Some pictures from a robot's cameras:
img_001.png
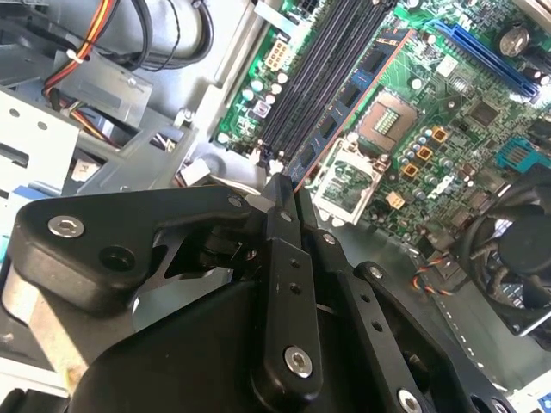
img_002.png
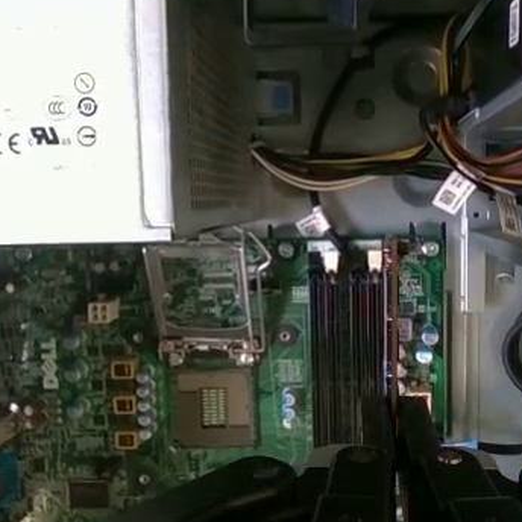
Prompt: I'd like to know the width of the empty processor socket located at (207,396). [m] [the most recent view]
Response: 0.041 m

